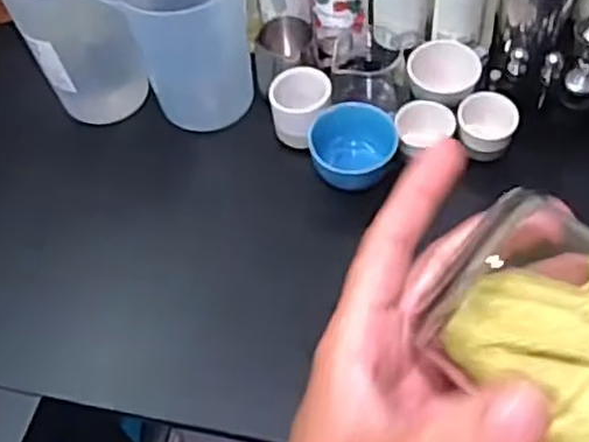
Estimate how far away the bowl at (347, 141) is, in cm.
80.2
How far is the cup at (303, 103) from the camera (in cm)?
83.0
